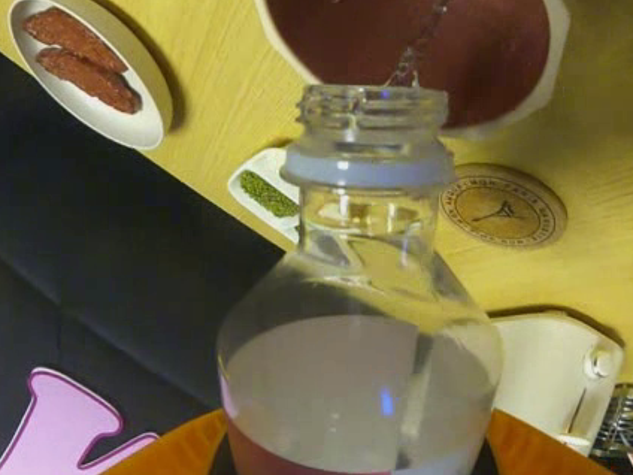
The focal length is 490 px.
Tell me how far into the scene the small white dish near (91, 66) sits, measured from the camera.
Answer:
39.0 centimetres
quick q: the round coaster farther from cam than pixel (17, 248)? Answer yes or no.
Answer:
no
